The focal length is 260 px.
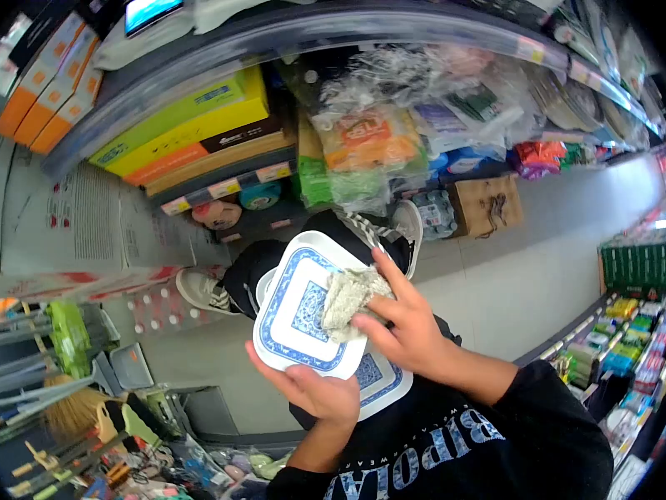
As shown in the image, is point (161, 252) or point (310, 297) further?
point (161, 252)

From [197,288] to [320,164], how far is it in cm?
53.0

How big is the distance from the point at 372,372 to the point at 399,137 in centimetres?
40.1

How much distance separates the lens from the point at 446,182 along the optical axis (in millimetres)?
906

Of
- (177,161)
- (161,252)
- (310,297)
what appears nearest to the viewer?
(310,297)

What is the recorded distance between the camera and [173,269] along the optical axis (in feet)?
2.143

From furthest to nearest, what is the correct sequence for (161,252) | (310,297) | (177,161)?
1. (161,252)
2. (177,161)
3. (310,297)

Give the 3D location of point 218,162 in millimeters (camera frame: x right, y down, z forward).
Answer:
(-243, -191, 489)

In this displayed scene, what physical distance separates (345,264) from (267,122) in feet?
1.106

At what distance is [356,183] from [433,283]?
2.447 feet

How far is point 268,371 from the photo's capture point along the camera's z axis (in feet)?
0.725

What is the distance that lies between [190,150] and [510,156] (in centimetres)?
111.1

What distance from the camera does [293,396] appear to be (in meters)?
0.235

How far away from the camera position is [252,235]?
0.909 metres

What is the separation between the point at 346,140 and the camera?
0.406 meters

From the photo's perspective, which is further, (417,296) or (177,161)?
(177,161)

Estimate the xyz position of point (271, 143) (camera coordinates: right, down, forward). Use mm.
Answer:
(-127, -223, 492)

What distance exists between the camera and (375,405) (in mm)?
382

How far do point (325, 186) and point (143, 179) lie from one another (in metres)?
0.383

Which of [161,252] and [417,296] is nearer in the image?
[417,296]

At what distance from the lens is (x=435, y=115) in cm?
43.5

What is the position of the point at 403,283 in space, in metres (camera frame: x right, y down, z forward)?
(0.086, 0.040, 0.302)

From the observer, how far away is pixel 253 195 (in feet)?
2.534
